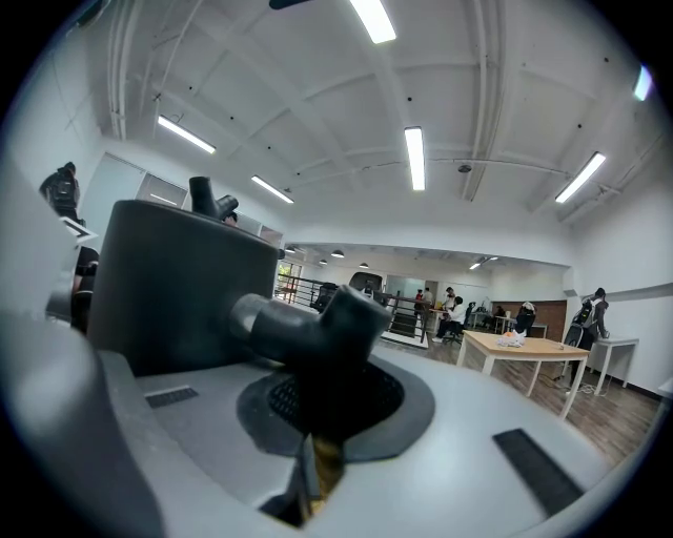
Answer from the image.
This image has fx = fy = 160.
The estimated depth of the surface at (406, 130) from the camera is 1.49 m.
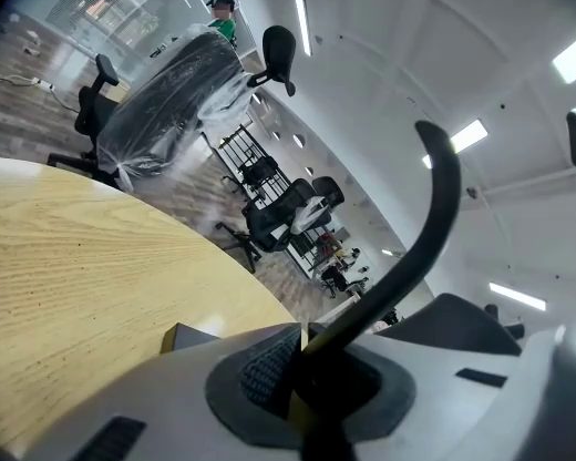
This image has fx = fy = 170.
The estimated depth of the surface at (415, 217) from the camera is 3.31 m.
